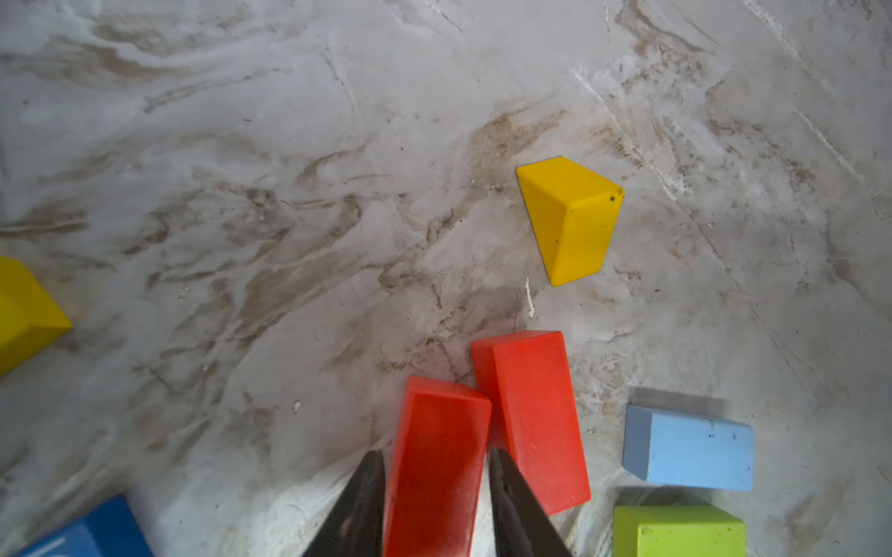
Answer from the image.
> If the wrist camera were aimed at the brick at (521, 368), which way should it pan to aim at the blue cube at (683, 449), left or right?
Right
> Reading the photo row by row from the bottom, which of the brick at (521, 368) or the small yellow cube at (574, 202) would you reach first?
The brick
> To get the green cube at (698, 530) sliding away from the brick at (521, 368), which side of it do I hit, left or right, camera view?
Left
> If y coordinates were measured upward from the bottom edge of the photo, which of the green cube at (698, 530) or the brick at (521, 368) would have the larger y?
The brick
> If the image centre were the origin and the x-axis pointed right, would the green cube at (698, 530)'s x value be positive or negative?
Positive
